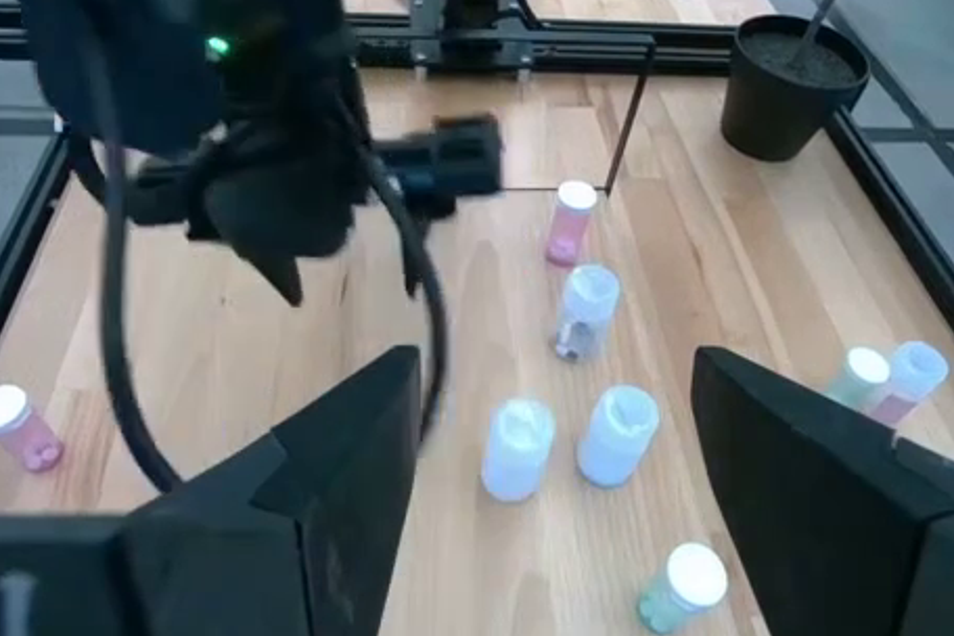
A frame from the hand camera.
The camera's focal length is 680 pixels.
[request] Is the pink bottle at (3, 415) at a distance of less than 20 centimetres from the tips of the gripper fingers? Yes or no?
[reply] no
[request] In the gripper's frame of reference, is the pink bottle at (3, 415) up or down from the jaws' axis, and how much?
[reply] 14.8 centimetres down
